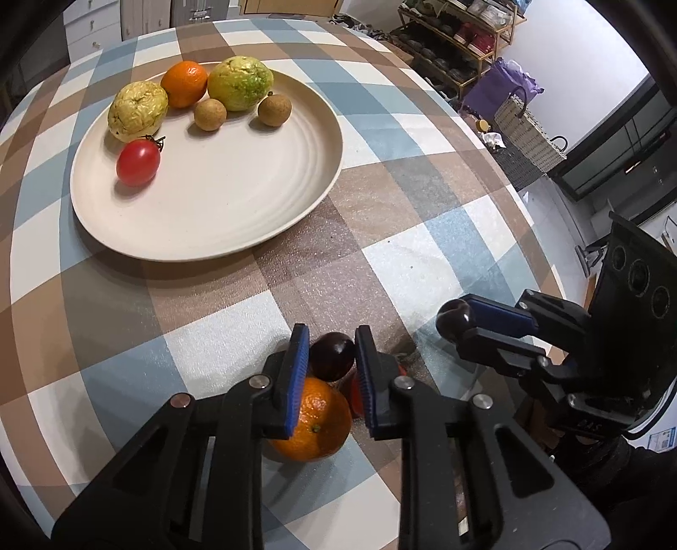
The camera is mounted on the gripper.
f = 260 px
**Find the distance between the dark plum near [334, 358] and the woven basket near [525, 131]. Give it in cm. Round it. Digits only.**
124

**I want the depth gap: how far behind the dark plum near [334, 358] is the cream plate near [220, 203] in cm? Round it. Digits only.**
4

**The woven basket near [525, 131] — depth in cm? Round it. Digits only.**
78

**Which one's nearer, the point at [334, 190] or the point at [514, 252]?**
point at [334, 190]

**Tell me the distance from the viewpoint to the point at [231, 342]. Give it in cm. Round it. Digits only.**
14

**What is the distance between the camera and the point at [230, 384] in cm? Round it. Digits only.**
13

